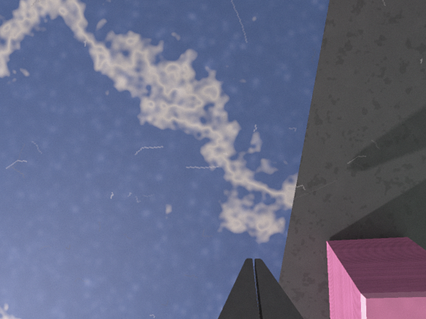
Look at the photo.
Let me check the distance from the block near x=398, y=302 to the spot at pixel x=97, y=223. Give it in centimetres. 12.7 centimetres
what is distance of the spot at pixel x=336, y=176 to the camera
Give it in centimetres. 13.0 centimetres
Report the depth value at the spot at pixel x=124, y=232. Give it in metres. 0.146 metres
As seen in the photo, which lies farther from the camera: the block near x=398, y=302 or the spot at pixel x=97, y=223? The spot at pixel x=97, y=223
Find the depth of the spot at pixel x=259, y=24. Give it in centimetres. 12.6 centimetres
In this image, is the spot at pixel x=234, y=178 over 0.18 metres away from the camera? No
